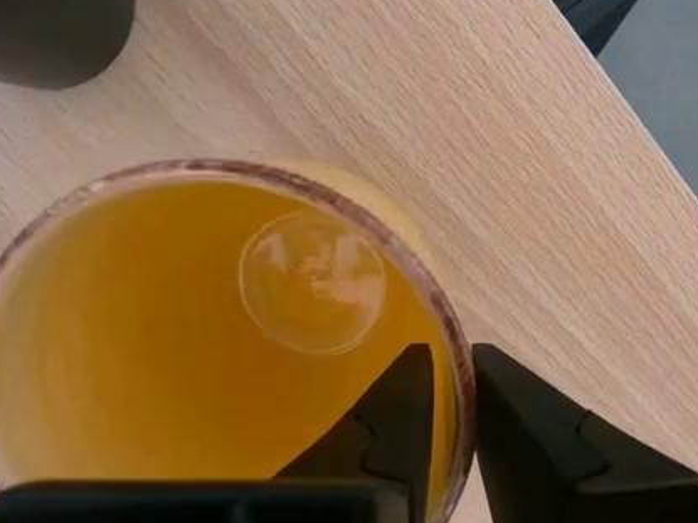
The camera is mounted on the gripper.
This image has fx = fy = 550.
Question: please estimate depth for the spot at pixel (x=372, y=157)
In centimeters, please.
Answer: 19.3 centimeters.

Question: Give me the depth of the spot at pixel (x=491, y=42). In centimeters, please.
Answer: 18.4 centimeters.

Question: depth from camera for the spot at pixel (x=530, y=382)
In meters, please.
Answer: 0.083 meters.

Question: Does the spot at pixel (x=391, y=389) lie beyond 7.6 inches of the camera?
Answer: No.

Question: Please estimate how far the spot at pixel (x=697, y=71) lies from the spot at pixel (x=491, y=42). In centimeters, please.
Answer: 118.6 centimeters.

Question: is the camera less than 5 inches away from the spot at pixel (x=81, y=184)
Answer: No.

